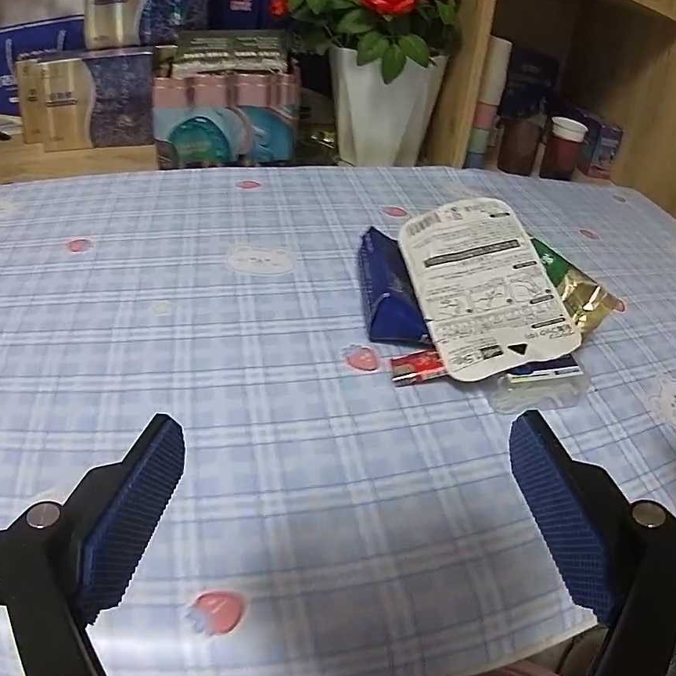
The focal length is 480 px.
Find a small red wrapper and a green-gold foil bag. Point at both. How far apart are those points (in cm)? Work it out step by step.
Small red wrapper: at (418, 366), depth ≈ 33.5 cm
Green-gold foil bag: at (573, 295), depth ≈ 36.1 cm
Difference across the image ≈ 14.3 cm
Depth difference = 36.1 − 33.5 = 2.6 cm
Distance = √(difference across the image² + depth difference²) = √(14.3² + 2.6²) = 14.5 cm
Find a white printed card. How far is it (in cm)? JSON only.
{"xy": [484, 285], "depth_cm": 36.8}
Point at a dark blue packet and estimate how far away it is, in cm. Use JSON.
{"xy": [385, 285], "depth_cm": 37.0}
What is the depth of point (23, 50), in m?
0.678
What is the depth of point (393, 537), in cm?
24.3
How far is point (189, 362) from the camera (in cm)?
33.3
